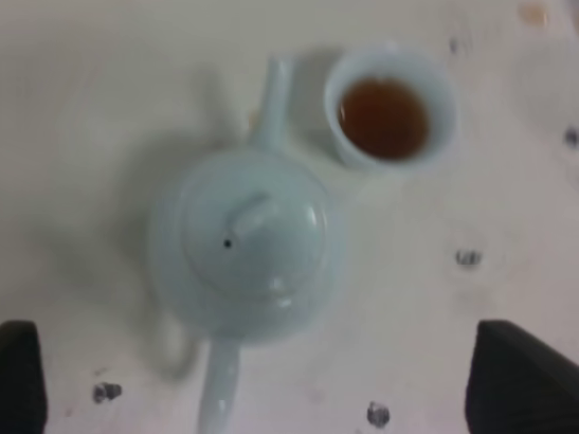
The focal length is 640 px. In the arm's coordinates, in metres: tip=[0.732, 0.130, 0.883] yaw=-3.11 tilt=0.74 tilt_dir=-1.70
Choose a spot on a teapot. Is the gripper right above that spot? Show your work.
Teapot: at (247, 245)
Where the gripper would land: (204, 372)
Offset right in the picture ≈ 0.007 m
Offset up in the picture ≈ 0.036 m
Picture right, in the arm's axes = (cos(yaw), sin(yaw)) = (cos(-3.11), sin(-3.11)) = (-1.000, -0.032)
Picture up, in the arm's axes = (-sin(yaw), cos(yaw)) = (0.032, -1.000)
Move = offset right · picture right + offset up · picture up = 0.007 · (-1.000, -0.032) + 0.036 · (0.032, -1.000) = (-0.006, -0.036) m
Target = tip + move = (0.732, 0.130) + (-0.006, -0.036) = (0.726, 0.094) m
Length of the move = √((-0.006)² + (-0.036)²) = 0.036 m
Lined up (within 0.02 m)? 0.036 ≥ 0.02, so no
